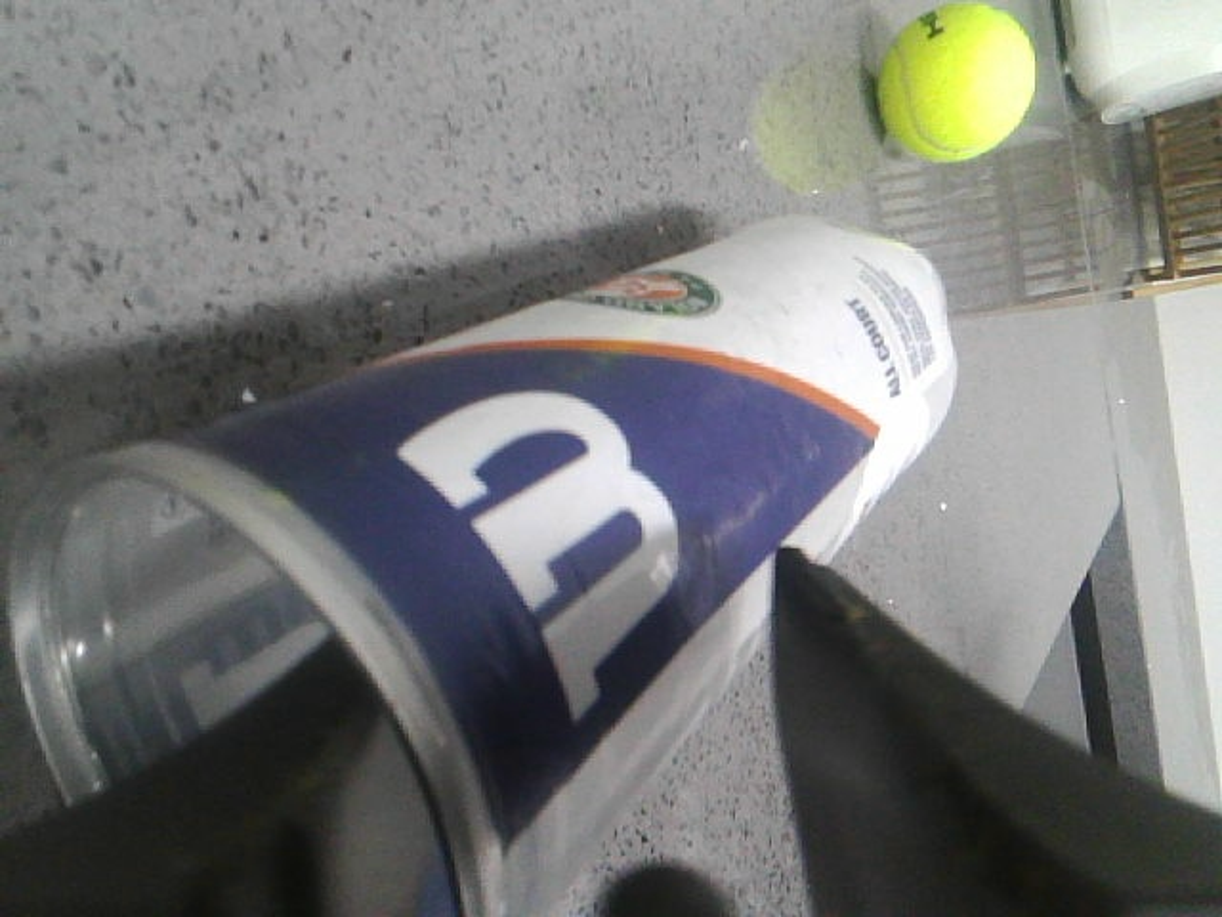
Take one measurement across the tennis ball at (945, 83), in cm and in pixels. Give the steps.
Actual size ≈ 6.4 cm
Edge pixels: (879, 83), (1033, 83)
Size in the image = 1033 − 879 = 154 px
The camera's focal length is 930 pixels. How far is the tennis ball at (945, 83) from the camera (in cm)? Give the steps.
Depth = focal length × actual size / size in the image = 930 × 6.4 / 154 = 38.6 cm
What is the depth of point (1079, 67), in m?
0.843
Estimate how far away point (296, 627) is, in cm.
14.9
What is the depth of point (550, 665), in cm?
9.6
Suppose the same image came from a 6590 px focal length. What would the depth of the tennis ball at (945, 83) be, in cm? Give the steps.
Depth = focal length × actual size / size in the image = 6590 × 6.4 / 154 = 273.9 cm
